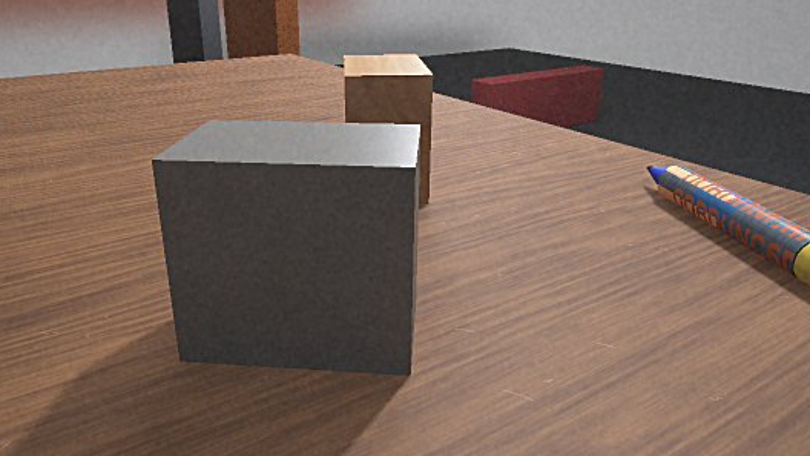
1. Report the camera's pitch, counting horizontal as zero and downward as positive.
approx. 24°
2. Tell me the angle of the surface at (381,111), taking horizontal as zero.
approx. 90°
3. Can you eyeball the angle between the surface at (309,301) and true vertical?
approx. 0°
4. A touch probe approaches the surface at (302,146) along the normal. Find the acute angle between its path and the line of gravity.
approx. 0°
